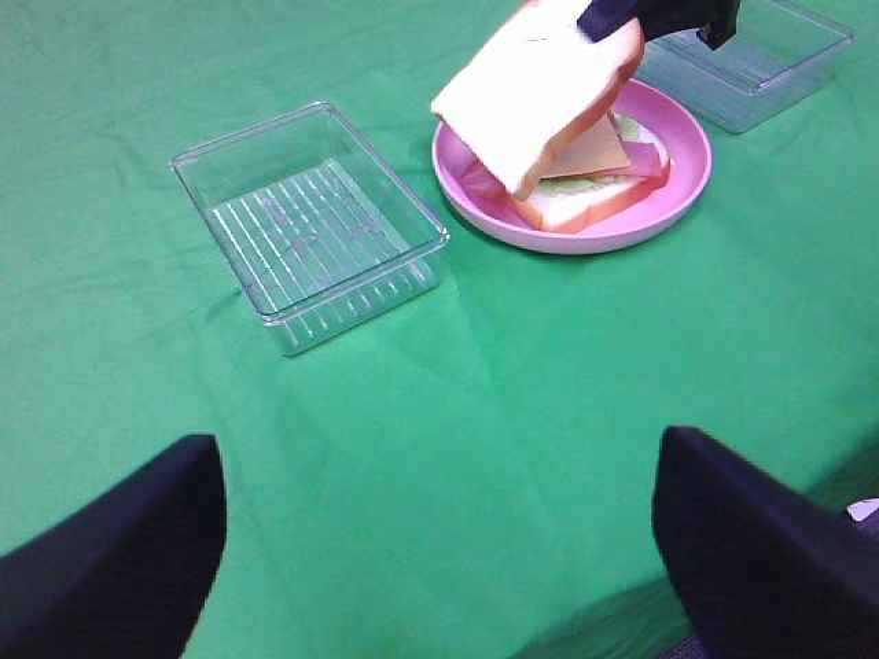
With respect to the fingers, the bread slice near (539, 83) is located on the right.
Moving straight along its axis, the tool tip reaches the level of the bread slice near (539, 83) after 350 mm.
